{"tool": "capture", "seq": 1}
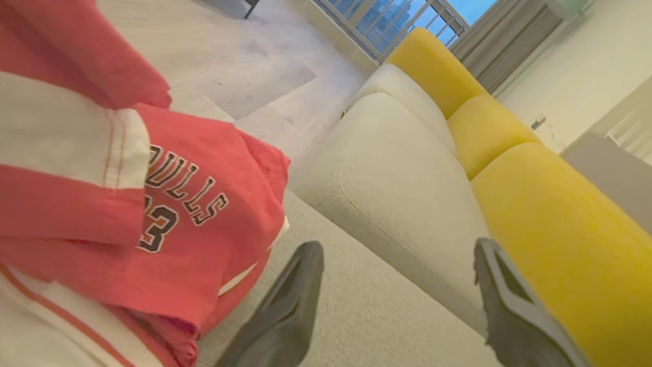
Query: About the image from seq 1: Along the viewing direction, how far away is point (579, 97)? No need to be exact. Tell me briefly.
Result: Seen from the camera, point (579, 97) lies at a depth of 191 centimetres.
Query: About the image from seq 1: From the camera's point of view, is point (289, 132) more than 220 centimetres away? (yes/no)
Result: no
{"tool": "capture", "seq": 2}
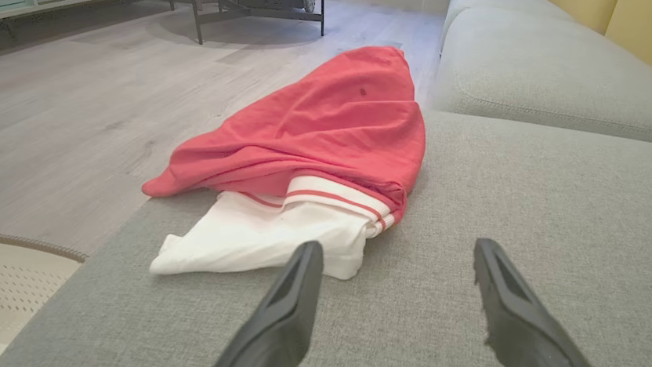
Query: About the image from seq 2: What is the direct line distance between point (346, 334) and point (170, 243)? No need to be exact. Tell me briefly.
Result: Between point (346, 334) and point (170, 243), the distance is 13 centimetres.
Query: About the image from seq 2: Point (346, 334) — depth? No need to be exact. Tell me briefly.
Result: Point (346, 334) is at a depth of 21 centimetres.
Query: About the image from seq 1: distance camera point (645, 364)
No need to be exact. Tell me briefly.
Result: The estimated depth of point (645, 364) from the camera is 61 centimetres.
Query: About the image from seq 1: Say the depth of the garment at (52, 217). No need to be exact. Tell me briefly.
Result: The garment at (52, 217) lies at roughly 19 centimetres from the camera.
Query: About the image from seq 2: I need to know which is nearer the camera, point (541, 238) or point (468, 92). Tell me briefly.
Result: From the camera's viewpoint, the closer of point (541, 238) and point (468, 92) is point (541, 238).
